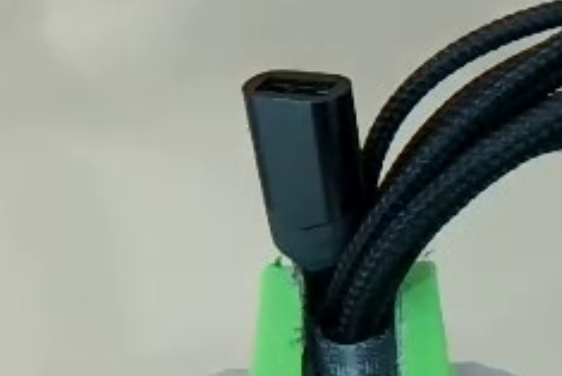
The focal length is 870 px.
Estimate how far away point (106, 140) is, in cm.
31.7
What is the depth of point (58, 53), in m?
0.311
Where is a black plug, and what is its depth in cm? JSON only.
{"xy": [304, 152], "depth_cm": 12.9}
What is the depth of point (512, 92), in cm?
12.5
